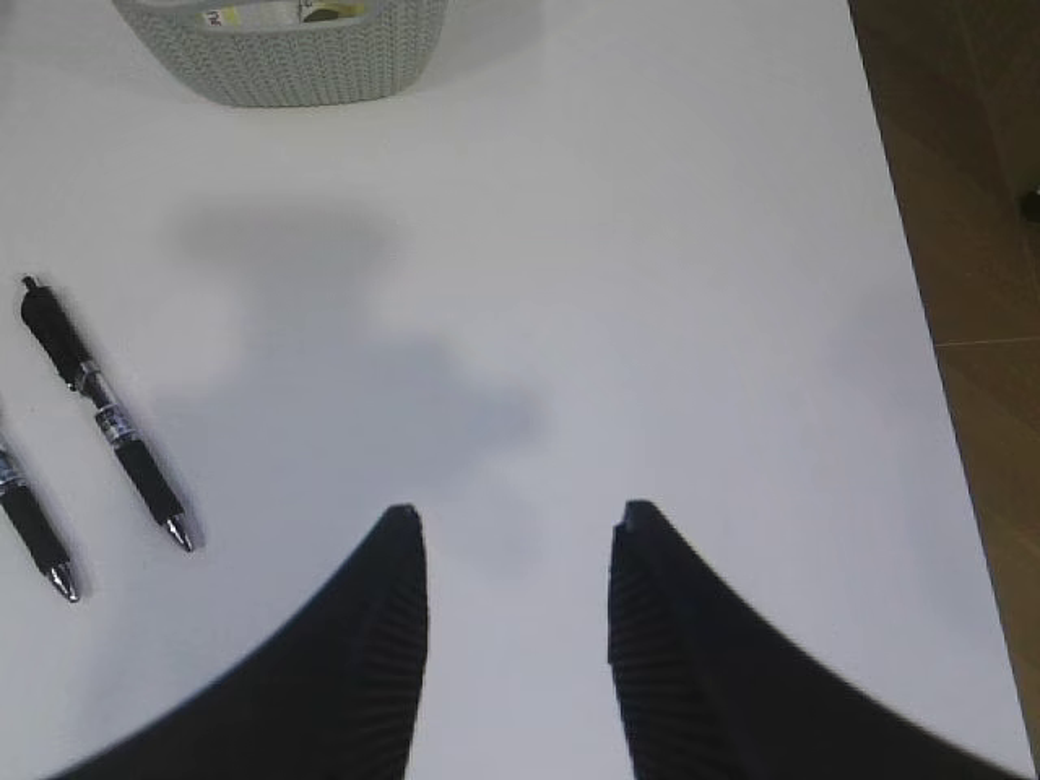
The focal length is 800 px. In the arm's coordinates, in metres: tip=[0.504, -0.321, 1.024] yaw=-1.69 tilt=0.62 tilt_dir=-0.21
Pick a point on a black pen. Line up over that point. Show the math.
Black pen: pixel (44, 316)
Going straight down, the gripper lands at: (470, 516)
Offset right in the image ≈ -0.189 m
Offset up in the image ≈ 0.089 m
Image right, in the arm's axes = (cos(yaw), sin(yaw)) = (cos(-1.69), sin(-1.69)) = (-0.119, -0.993)
Image up, in the arm's axes = (-sin(yaw), cos(yaw)) = (0.993, -0.119)
Move = offset right * image right + offset up * image up = -0.189 * (-0.119, -0.993) + 0.089 * (0.993, -0.119) = (0.111, 0.177) m
Goal = tip + move = (0.504, -0.321) + (0.111, 0.177) = (0.615, -0.144) m
Distance to move = sqrt(0.111^2 + 0.177^2) = 0.209 m
Lined up already (within 0.02 m)? 0.209 >= 0.02, so no
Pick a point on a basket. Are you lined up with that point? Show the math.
Basket: pixel (363, 57)
Going straight down, the gripper lands at: (470, 516)
Offset right in the image ≈ -0.051 m
Offset up in the image ≈ 0.203 m
Image right, in the arm's axes = (cos(yaw), sin(yaw)) = (cos(-1.69), sin(-1.69)) = (-0.119, -0.993)
Image up, in the arm's axes = (-sin(yaw), cos(yaw)) = (0.993, -0.119)
Move = offset right * image right + offset up * image up = -0.051 * (-0.119, -0.993) + 0.203 * (0.993, -0.119) = (0.208, 0.026) m
Goal = tip + move = (0.504, -0.321) + (0.208, 0.026) = (0.712, -0.295) m
Distance to move = sqrt(0.208^2 + 0.026^2) = 0.210 m
Lined up (within 0.02 m)? 0.210 >= 0.02, so no
